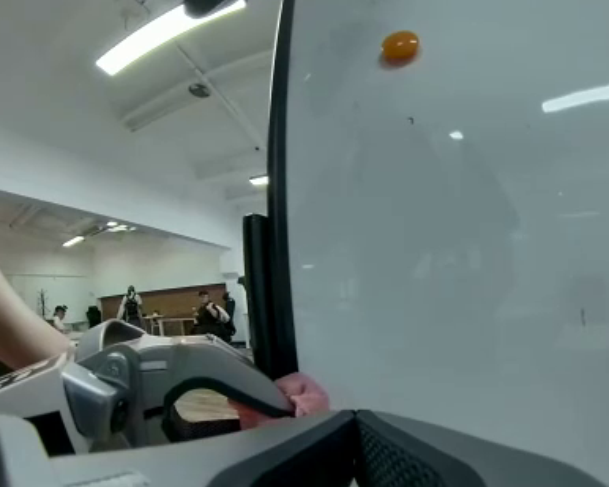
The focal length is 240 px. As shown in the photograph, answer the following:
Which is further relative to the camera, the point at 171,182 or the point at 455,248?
the point at 171,182

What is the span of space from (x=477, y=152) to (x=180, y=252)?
6.491 m

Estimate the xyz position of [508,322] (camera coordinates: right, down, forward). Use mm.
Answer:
(124, 44, 107)

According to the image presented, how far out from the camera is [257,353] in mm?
193

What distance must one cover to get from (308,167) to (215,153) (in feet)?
14.373

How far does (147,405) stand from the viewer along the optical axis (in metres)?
0.112

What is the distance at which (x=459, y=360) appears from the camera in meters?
0.120

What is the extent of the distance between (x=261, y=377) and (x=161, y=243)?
6.873m

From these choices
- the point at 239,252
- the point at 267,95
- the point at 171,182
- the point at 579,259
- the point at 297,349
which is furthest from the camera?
the point at 239,252

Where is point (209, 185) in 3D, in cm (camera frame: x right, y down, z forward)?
(-186.8, -116.4, 476.4)

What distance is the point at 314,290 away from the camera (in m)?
0.186

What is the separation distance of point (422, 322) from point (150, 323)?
292.81 inches

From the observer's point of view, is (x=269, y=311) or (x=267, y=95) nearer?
(x=269, y=311)

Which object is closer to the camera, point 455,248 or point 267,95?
point 455,248

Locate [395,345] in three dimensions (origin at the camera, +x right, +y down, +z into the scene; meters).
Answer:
(0.062, 0.070, 0.146)

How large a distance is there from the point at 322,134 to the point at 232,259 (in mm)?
5412

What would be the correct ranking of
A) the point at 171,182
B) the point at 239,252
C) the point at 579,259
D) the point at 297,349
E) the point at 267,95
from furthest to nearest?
the point at 239,252 > the point at 171,182 > the point at 267,95 > the point at 297,349 > the point at 579,259

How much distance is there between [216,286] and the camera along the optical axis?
5.475 m

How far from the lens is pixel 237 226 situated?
558.9 centimetres

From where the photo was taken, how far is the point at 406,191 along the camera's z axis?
153 mm

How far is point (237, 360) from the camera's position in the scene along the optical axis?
0.145 m

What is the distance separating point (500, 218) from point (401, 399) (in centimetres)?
14.3

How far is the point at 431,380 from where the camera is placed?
0.128 metres
